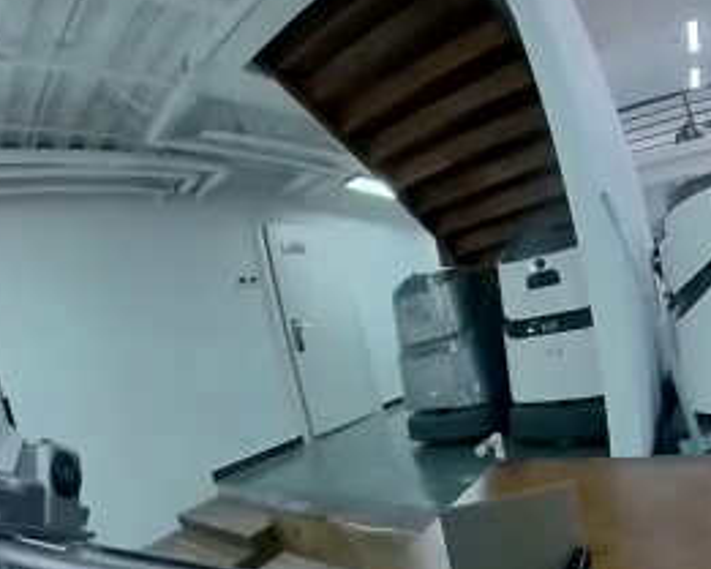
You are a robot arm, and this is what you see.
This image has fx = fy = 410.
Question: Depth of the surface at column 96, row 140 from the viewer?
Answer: 269.6 centimetres.

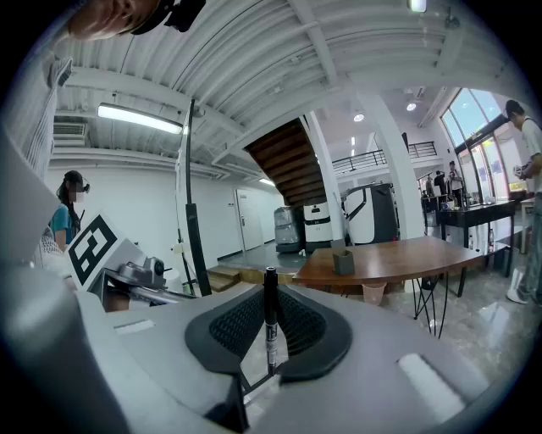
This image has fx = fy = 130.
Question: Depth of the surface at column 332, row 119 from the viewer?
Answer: 446.0 centimetres.

